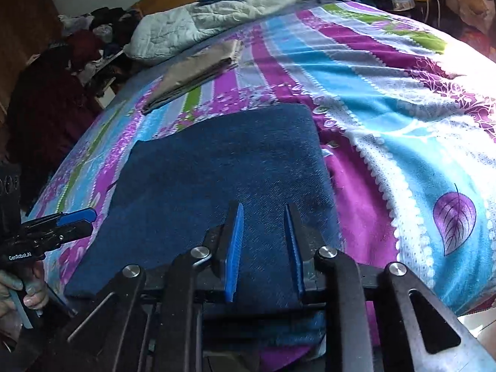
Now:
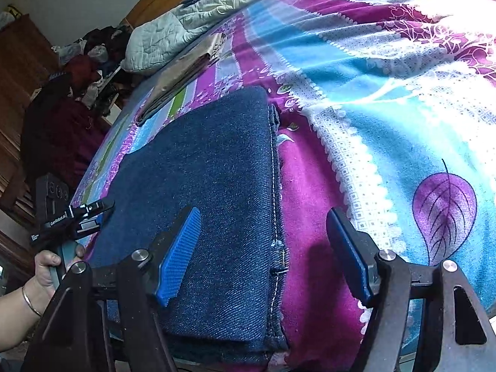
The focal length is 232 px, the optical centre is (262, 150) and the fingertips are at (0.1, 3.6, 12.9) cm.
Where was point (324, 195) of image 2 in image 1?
[369, 201]
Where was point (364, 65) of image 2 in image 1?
[394, 104]
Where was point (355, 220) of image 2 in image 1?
[397, 220]
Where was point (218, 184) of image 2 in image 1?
[282, 184]
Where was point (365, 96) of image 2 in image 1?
[394, 130]
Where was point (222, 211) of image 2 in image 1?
[291, 208]
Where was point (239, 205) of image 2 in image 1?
[308, 203]
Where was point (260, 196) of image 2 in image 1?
[327, 197]
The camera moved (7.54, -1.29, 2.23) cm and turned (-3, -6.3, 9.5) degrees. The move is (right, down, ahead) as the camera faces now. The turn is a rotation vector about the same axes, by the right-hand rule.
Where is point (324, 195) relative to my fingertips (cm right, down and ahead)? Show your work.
In image 1: (369, 201)
Lens distortion: too large to triangulate
Depth ~ 14.9 cm
Right of the camera ~ 4.1 cm
Down from the camera ~ 3.0 cm
Offset = (right, down, depth) - fingertips = (4.1, 3.0, 14.9) - (0.1, 3.6, 12.9) = (4.0, -0.6, 2.0) cm
Between the fingers? no
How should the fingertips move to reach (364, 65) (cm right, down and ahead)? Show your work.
In image 1: (394, 104)
Lens distortion: too large to triangulate
Depth ~ 21.1 cm
Right of the camera ~ 10.4 cm
Down from the camera ~ -8.8 cm
Offset = (right, down, depth) - fingertips = (10.4, -8.8, 21.1) - (0.1, 3.6, 12.9) = (10.3, -12.4, 8.2) cm
Between the fingers? no
